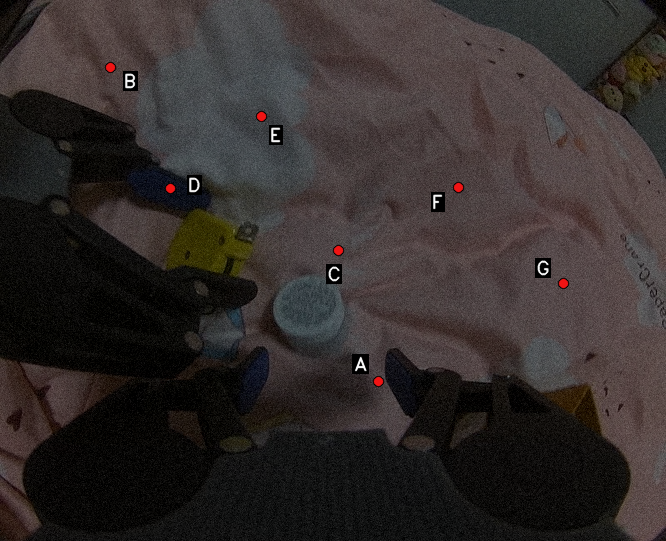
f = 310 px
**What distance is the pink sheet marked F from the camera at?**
~205 millimeters

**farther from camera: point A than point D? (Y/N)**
Y

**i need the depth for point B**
~110 millimeters

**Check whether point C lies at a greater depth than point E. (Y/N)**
Y

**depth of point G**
~208 millimeters

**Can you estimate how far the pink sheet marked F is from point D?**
~190 millimeters

